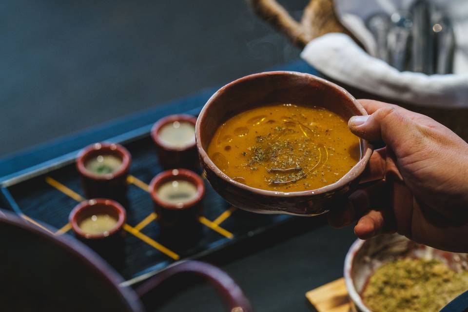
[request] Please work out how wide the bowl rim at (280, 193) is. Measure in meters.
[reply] 0.113 m
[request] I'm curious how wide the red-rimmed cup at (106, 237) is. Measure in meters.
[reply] 0.053 m
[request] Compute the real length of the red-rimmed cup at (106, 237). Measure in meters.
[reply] 0.075 m
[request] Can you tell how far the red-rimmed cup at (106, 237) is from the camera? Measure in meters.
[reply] 0.799 m
